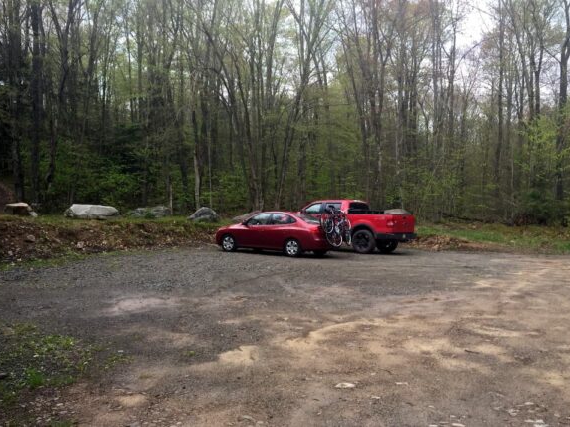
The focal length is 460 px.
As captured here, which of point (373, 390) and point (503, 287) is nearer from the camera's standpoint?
point (373, 390)

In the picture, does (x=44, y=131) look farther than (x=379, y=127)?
Yes

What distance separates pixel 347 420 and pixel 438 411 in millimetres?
807

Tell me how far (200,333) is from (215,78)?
24.0m

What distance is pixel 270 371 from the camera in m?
4.77

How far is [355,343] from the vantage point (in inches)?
224

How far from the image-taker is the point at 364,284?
9.69 meters

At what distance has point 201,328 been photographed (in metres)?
6.31

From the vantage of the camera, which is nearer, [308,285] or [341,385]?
[341,385]

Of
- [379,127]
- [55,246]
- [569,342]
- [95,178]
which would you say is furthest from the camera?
[95,178]

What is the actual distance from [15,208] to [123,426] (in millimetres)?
15840

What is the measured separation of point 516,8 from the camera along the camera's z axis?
26.0 metres

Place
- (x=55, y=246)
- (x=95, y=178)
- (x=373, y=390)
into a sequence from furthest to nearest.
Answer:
(x=95, y=178) → (x=55, y=246) → (x=373, y=390)

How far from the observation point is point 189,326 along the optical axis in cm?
640

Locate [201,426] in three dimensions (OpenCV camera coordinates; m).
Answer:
(-0.65, 1.66, 3.58)

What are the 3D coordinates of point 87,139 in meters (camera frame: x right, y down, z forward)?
(-13.22, -4.97, 30.75)

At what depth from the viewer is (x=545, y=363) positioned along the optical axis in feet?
16.3

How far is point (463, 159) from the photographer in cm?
2829

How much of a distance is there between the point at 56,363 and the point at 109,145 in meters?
27.1

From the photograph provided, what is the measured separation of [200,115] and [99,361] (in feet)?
96.4

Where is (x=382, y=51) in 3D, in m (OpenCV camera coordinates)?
(5.09, -8.44, 23.87)

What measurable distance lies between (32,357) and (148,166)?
1022 inches

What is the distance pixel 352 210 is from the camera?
16305 millimetres
